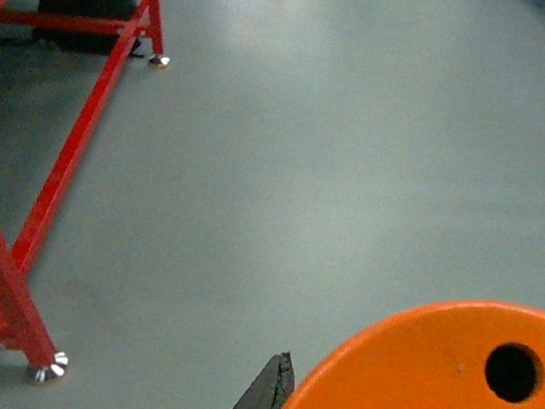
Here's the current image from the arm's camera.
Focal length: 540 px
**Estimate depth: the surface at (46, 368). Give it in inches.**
45.5 in

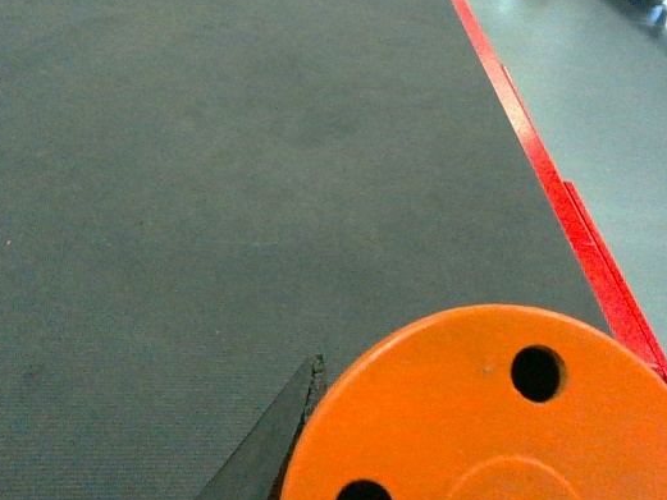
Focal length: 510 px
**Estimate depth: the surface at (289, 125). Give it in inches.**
20.2 in

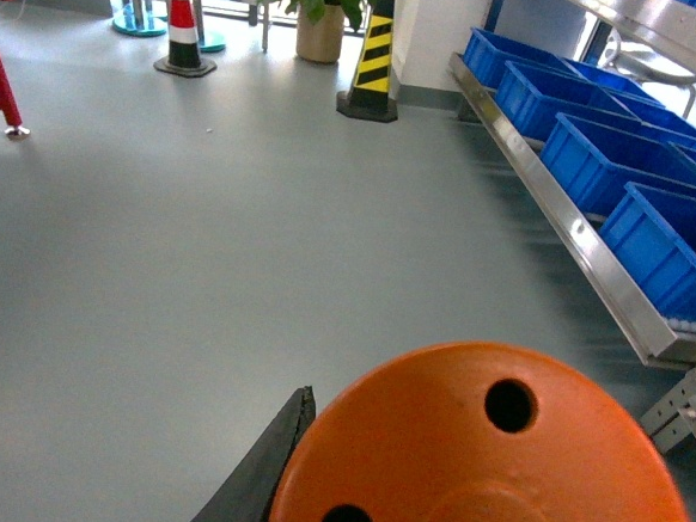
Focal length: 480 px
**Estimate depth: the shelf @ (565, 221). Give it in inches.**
58.9 in

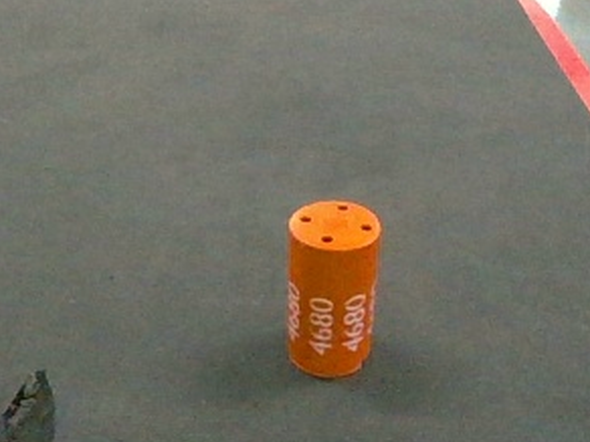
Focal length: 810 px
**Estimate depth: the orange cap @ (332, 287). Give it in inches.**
14.9 in

